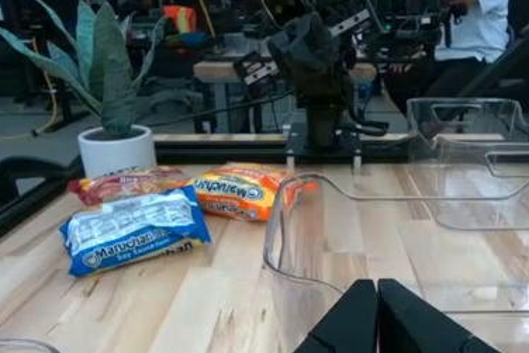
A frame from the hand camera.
For the fingers to line up with the blue Maruchan packet, the hand should shift 21.2 cm to the left.
Only counting the approach direction, the blue Maruchan packet is forward of the fingertip plane by 34.2 cm.
